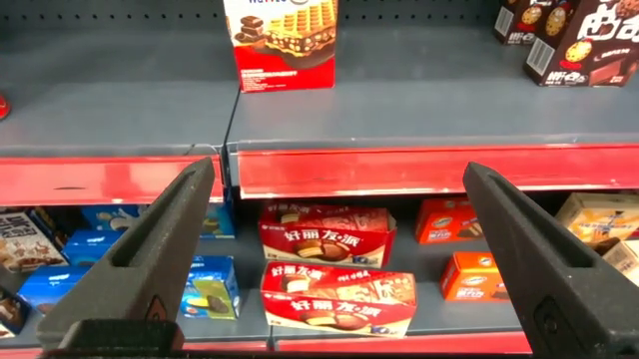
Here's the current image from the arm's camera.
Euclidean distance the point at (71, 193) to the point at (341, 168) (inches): 8.5
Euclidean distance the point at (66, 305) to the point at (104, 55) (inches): 16.5
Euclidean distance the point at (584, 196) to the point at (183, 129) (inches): 24.8
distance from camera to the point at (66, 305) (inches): 2.6
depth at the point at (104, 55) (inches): 15.2
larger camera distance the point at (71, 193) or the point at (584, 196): point at (584, 196)
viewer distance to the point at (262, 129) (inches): 10.6
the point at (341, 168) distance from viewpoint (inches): 10.2
